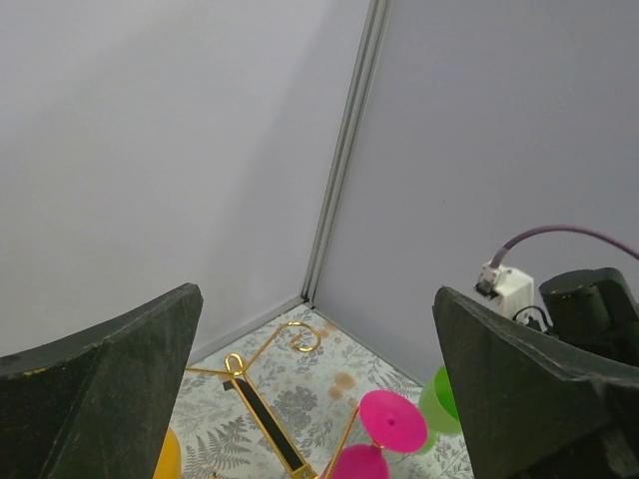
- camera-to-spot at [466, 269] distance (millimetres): 781
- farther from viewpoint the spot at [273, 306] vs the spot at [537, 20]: spot at [273, 306]
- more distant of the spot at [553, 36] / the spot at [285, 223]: spot at [285, 223]
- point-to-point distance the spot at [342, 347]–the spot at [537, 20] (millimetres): 720
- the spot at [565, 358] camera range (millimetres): 80
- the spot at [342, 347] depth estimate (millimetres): 896
